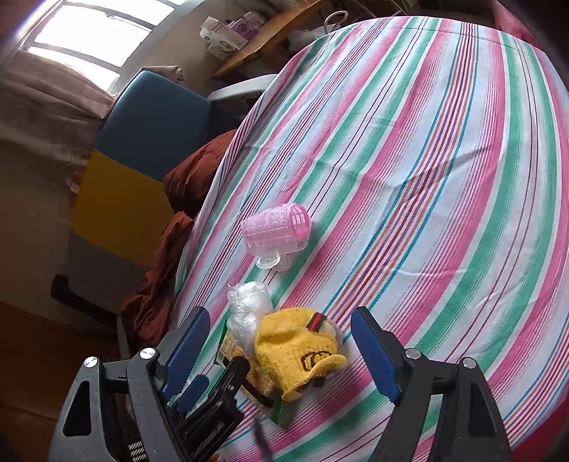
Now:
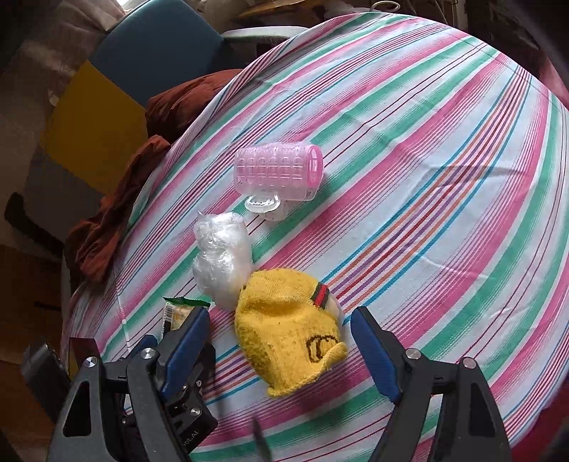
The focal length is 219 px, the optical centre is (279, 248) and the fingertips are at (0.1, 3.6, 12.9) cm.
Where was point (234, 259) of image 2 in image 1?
[256, 319]
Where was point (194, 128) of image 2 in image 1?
[208, 203]
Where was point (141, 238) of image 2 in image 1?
[187, 302]
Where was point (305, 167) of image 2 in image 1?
[290, 226]
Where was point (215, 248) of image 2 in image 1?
[242, 312]
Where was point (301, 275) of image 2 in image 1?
[299, 311]
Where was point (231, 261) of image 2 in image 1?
[253, 321]
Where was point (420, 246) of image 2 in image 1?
[396, 262]
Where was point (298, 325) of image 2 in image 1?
[294, 346]
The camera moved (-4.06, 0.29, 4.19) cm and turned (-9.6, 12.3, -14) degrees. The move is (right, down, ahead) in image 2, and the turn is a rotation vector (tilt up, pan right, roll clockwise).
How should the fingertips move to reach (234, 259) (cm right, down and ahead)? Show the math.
Same point in image 1: (256, 319)
Lens distortion: small
Corrected for the turn = (256, 319) rotated by (9.6, -12.3, 14) degrees = (196, 270)
Shift in x = 196 - 234 = -38 px
Pixels from centre = 196 - 279 = -83 px
Depth = (focal length · move right - pixels from centre · move ahead) / shift = (219 · (-4.06) - (-83) · 4.19) / (-38) = (-889.14 - (-347.77)) / (-38) = -541.37 / (-38) = 14.2 cm
Right of the camera = (x - centre x) · depth / focal length = (234 - 279) · 14.2 / 219 = -2.9 cm
Down from the camera = (y - centre y) · depth / focal length = (259 - 248) · 14.2 / 219 = 0.7 cm
From the fingertips = (right, down, depth) - fingertips = (-2.9, 0.7, 14.2) - (0.1, 3.6, 12.9) = (-3.0, -2.9, 1.3) cm
If I closed now, would that point be between the fingertips? no
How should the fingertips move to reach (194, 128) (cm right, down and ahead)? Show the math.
Same point in image 1: (208, 203)
Lens distortion: too large to triangulate
Depth ≈ 25.6 cm
Right of the camera ≈ -11.9 cm
Down from the camera ≈ -16.8 cm
From the fingertips = (right, down, depth) - fingertips = (-11.9, -16.8, 25.6) - (0.1, 3.6, 12.9) = (-12.0, -20.4, 12.7) cm
If I closed now, would that point be between the fingertips? no
